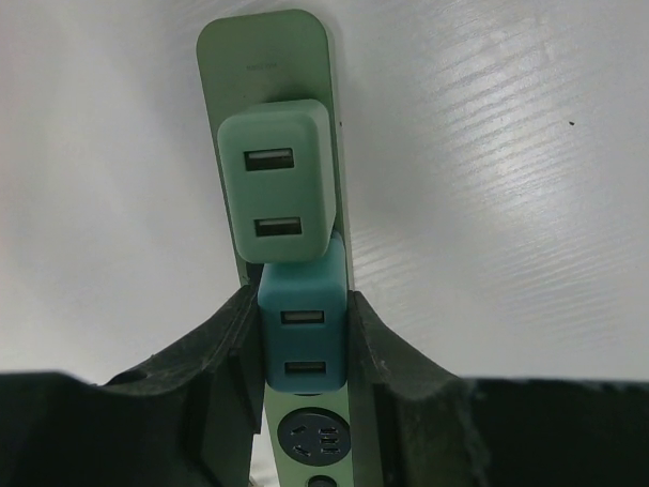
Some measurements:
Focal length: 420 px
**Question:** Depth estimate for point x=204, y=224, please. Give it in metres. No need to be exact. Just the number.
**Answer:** 0.19

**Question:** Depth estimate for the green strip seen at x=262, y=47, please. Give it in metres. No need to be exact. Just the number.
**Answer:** 0.13

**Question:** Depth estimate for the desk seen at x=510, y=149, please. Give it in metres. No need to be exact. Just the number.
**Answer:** 0.17

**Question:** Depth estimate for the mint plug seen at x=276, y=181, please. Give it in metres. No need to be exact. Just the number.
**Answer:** 0.10

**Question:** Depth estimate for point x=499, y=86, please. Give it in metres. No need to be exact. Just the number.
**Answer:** 0.16

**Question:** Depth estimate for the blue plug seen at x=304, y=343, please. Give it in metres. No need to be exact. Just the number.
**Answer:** 0.12

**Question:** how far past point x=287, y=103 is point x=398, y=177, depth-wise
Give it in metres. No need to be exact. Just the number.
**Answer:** 0.06

